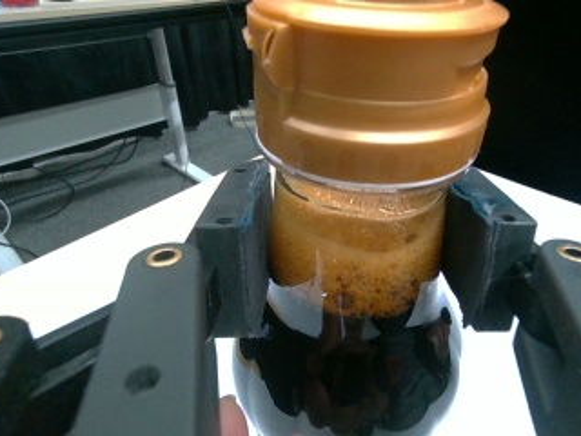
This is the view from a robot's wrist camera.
Q: Any idea how far the gold screw cap near 371,86 is from pixel 420,313?
A: ~5 cm
Q: Depth reading at the gold screw cap near 371,86?
A: ~6 cm
Q: Roughly how far is pixel 340,378 from pixel 28,291 in the actual scene?
A: ~38 cm
Q: pixel 336,48 or pixel 420,313 nearer to camera
A: pixel 336,48
